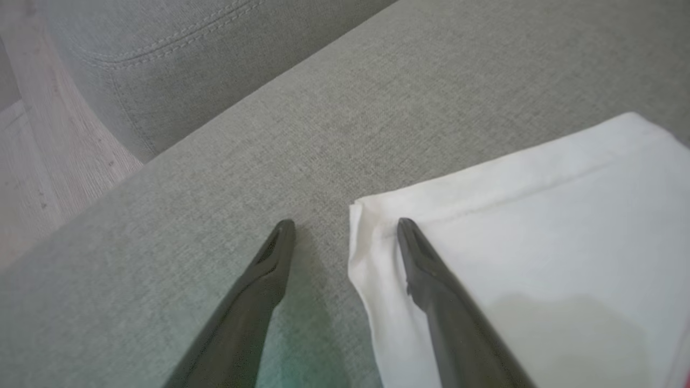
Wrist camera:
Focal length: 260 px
Range to point (127, 103) (meters)? It's roughly 0.215 meters from the lens.
Range to point (586, 349) (meters)? It's roughly 0.082 meters from the lens.
Range to point (323, 32) (meters)? It's roughly 0.255 meters from the lens.
Range to point (146, 14) (meters)? It's roughly 0.196 meters from the lens.
Range to point (607, 311) (meters)? It's roughly 0.085 meters from the lens.
Range to point (98, 263) (meters)? It's roughly 0.115 meters from the lens.
Depth to point (613, 61), please. [meters] The camera is 0.126 meters from point (613, 61).
